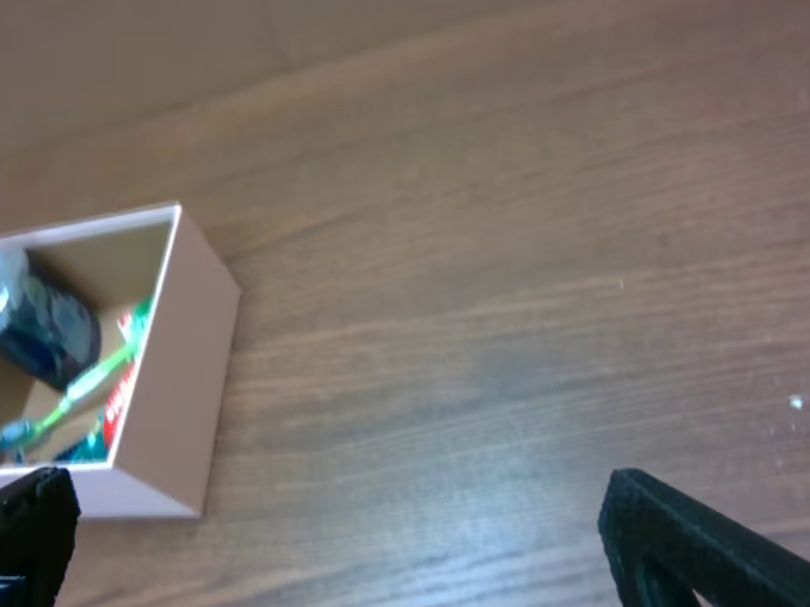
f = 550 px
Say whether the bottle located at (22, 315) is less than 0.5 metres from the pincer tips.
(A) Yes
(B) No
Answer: (A)
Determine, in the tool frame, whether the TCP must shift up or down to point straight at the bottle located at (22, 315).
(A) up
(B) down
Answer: (B)
